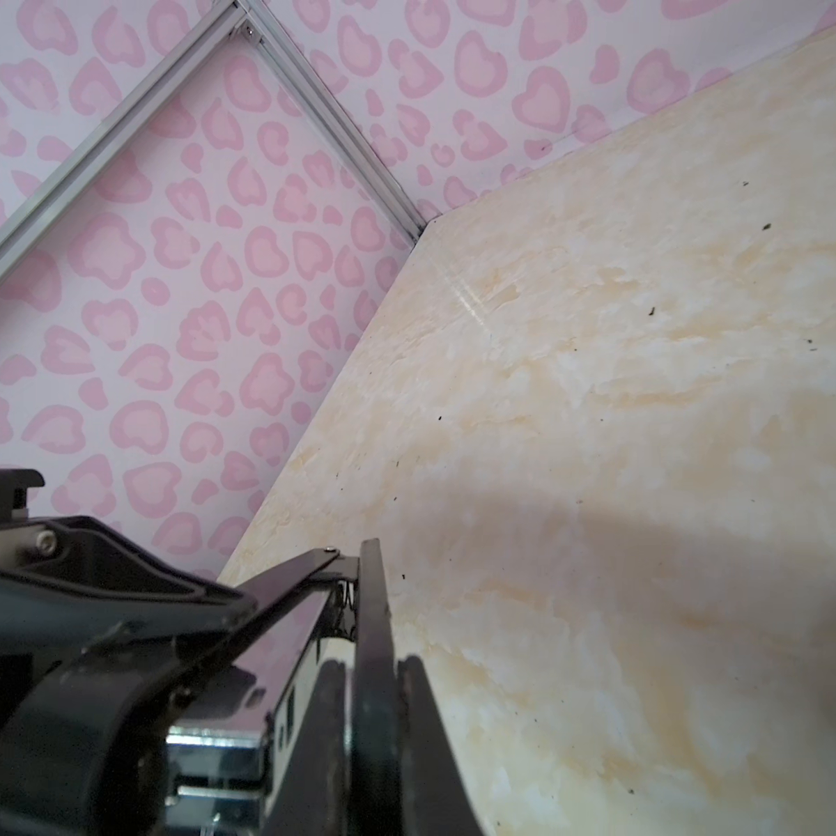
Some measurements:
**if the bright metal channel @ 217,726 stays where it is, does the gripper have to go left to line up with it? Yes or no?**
yes

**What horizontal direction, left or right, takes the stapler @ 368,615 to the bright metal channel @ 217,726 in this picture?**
left

